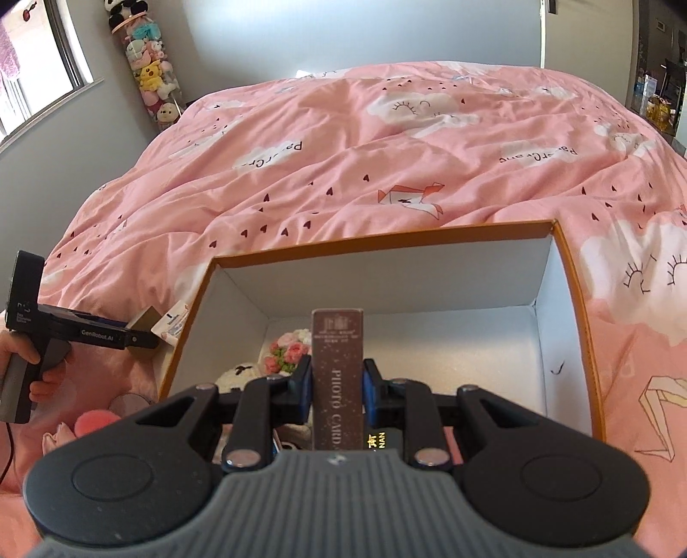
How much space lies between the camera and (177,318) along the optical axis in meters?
0.350

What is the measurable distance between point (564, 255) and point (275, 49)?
2.109 metres

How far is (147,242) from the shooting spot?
413 millimetres

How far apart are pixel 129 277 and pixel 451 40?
6.660 feet

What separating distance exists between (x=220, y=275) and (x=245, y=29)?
2.046 meters

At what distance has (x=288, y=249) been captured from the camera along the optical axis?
0.260 metres

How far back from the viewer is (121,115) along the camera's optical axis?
149.6 cm

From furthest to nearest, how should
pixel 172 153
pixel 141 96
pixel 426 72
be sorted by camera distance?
pixel 141 96, pixel 426 72, pixel 172 153

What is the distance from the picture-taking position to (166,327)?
33.8cm

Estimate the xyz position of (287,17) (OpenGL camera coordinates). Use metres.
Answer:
(-0.309, 1.639, -1.403)

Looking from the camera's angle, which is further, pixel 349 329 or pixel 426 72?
pixel 426 72

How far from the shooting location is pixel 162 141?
2.794ft

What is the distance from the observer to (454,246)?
0.753 feet

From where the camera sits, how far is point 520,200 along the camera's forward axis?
1.342ft

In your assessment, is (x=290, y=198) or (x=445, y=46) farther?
(x=445, y=46)

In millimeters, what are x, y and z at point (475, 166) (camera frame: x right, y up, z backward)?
(238, 214, -496)

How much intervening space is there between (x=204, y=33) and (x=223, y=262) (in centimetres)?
214.9

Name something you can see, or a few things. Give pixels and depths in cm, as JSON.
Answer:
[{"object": "upright brown photo card box", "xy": [338, 369], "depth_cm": 12.7}]
